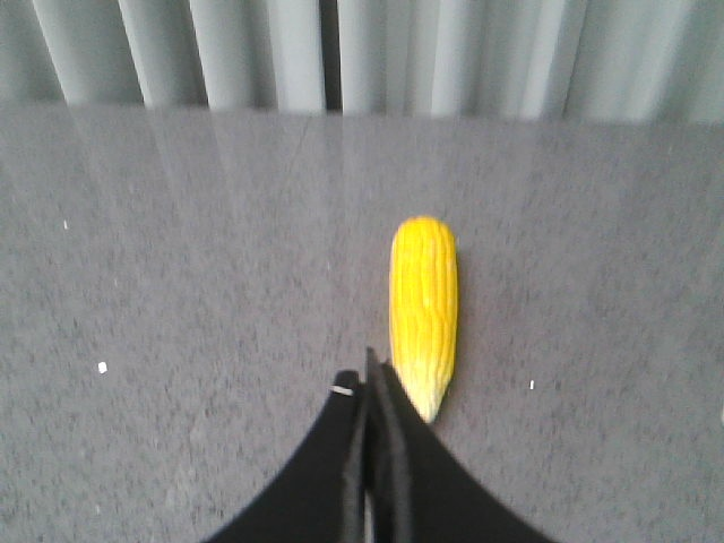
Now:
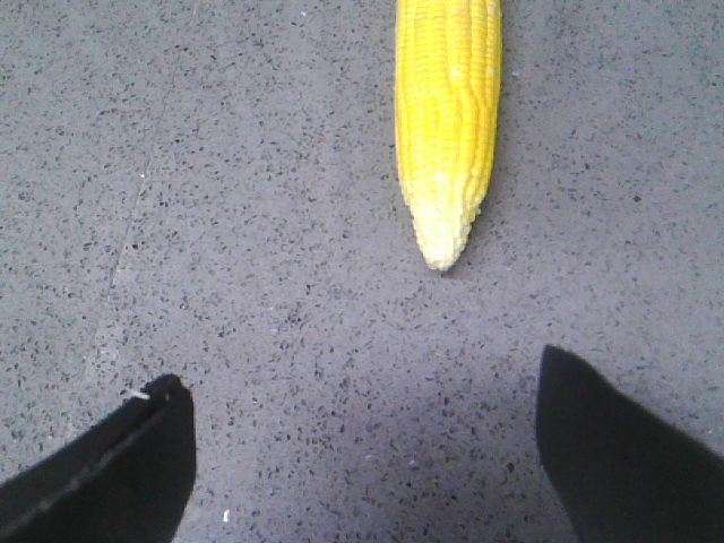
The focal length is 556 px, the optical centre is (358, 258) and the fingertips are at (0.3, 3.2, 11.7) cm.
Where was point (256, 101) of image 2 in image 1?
[295, 319]
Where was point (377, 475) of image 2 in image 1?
out of view
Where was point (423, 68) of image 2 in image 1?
[407, 299]
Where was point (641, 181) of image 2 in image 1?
[560, 374]
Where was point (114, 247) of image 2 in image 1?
[192, 413]
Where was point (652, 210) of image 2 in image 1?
[568, 393]
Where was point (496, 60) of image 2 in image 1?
[453, 295]
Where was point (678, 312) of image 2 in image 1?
[591, 463]
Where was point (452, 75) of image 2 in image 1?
[425, 304]
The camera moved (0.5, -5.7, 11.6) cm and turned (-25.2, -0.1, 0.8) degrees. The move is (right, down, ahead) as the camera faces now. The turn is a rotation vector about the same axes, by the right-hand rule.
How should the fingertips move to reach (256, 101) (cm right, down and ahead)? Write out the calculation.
Match in image 1: (295, 319)
Lens distortion: small
Corrected for the turn = (295, 319) rotated by (25.2, 0.1, -0.8) degrees = (292, 68)
Shift in x = 292 - 256 = 36 px
Pixels from centre = 292 - 358 = -66 px
Depth = (focal length · move right - pixels from centre · move ahead) / shift = (556 · 0.5 - (-66) · 11.6) / 36 = (278 - (-765.6)) / 36 = 1043.6 / 36 = 29.0 cm
Right of the camera = (x - centre x) · depth / focal length = (256 - 358) · 29.0 / 556 = -5.3 cm
Down from the camera = (y - centre y) · depth / focal length = (101 - 258) · 29.0 / 556 = -8.2 cm
From the fingertips = (right, down, depth) - fingertips = (-5.3, -8.2, 29.0) - (0.3, 3.2, 11.7) = (-5.6, -11.4, 17.3) cm
Would the fingertips close on that exact spot? no
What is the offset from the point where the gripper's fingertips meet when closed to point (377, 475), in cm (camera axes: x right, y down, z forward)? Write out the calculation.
Match in image 1: out of view, so can't triangulate
Estimated depth ≈ 21.3 cm
Right of the camera = (x - centre x) · depth / focal length = (377 - 358) · 21.3 / 556 = 0.7 cm
Down from the camera = (y - centre y) · depth / focal length = (475 - 258) · 21.3 / 556 = 8.3 cm
From the fingertips = (right, down, depth) - fingertips = (0.7, 8.3, 21.3) - (0.3, 3.2, 11.7) = (0.4, 5.1, 9.6) cm
Would the fingertips close on that exact spot? no
